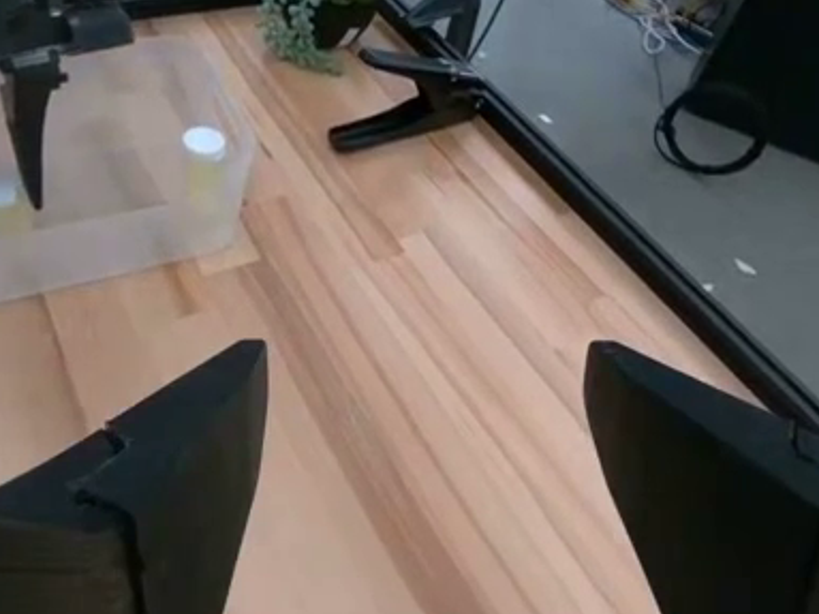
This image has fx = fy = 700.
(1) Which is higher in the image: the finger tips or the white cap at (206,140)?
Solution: The white cap at (206,140).
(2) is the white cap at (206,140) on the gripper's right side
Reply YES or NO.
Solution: NO.
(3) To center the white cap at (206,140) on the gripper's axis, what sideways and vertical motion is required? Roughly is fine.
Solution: 11 centimetres left and 3 centimetres down.
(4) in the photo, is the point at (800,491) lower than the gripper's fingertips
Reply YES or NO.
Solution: YES.
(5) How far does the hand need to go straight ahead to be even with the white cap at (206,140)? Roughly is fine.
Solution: 34 centimetres.
